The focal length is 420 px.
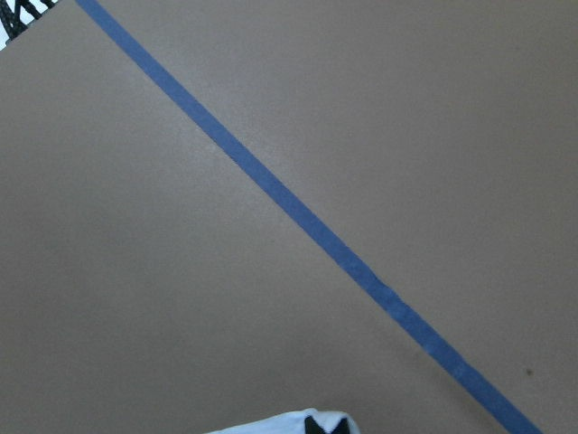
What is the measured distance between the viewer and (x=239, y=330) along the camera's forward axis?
0.679ft

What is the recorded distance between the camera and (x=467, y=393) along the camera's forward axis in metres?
0.190

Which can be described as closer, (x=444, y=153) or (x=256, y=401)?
(x=256, y=401)

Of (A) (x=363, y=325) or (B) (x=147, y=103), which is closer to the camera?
(A) (x=363, y=325)

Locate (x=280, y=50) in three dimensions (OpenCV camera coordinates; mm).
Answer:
(-6, -100, 254)

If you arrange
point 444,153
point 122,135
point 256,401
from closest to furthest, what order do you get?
point 256,401, point 444,153, point 122,135

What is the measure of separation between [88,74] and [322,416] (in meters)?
0.239

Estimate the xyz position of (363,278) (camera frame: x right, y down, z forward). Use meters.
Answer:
(0.037, 0.031, 0.209)

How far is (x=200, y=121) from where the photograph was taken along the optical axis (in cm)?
24.4

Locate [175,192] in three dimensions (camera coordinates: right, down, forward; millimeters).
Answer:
(-64, -13, 232)

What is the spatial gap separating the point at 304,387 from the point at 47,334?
5.30 inches

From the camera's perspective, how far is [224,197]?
229 mm

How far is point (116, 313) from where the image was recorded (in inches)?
8.46

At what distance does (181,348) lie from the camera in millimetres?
207

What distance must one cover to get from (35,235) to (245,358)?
5.36 inches

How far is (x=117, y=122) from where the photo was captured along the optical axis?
249mm

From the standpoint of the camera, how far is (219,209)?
0.227 m

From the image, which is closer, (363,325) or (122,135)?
(363,325)

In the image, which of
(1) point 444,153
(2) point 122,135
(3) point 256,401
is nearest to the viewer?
(3) point 256,401

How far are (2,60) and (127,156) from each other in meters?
0.119

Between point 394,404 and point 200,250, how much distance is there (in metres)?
0.120

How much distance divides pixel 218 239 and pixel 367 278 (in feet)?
0.263

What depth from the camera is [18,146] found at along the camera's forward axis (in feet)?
0.820
